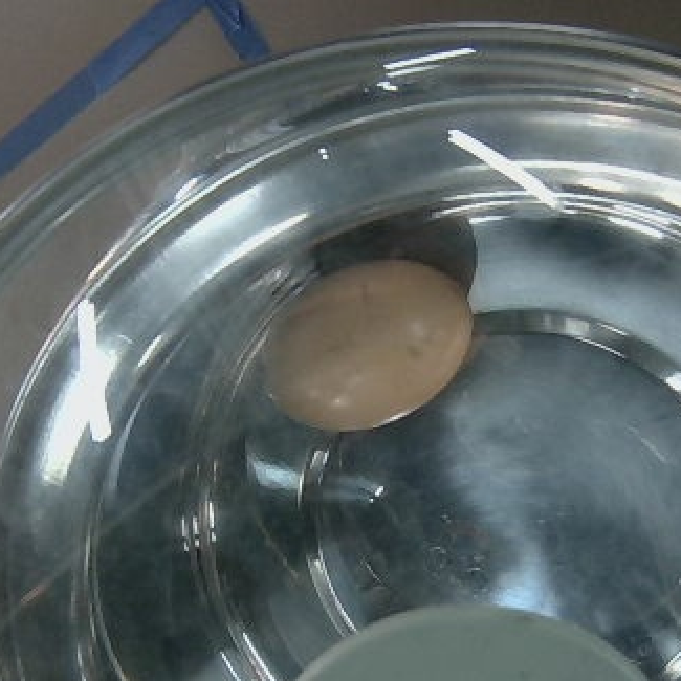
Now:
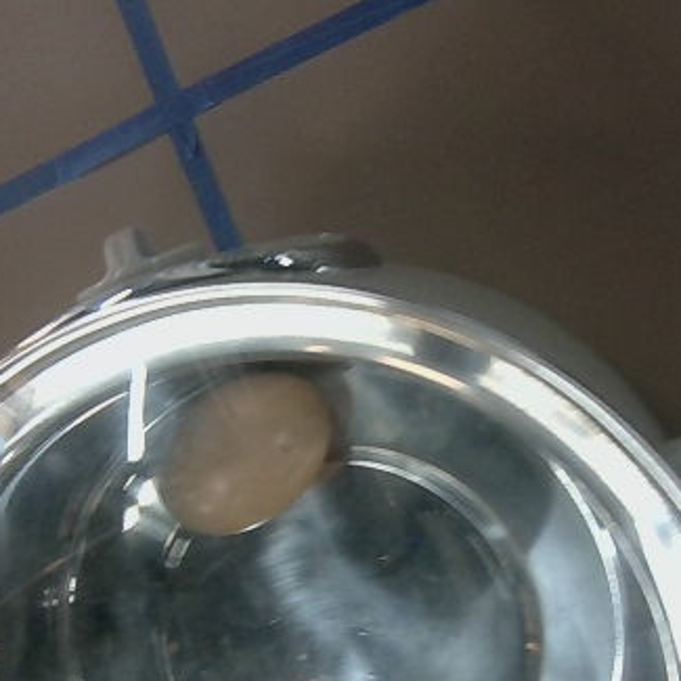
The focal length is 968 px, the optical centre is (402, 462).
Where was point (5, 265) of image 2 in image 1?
hidden
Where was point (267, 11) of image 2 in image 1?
out of view
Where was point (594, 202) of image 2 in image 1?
out of view
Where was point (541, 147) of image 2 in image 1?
out of view
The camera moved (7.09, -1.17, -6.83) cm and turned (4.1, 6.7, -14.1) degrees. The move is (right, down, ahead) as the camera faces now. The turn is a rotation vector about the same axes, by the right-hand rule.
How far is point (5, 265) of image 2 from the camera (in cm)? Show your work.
Match in image 1: hidden, so can't triangulate
Depth by eye: about 38.7 cm
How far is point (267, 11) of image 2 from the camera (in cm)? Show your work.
Match in image 1: out of view, so can't triangulate
Depth by eye: about 35.7 cm
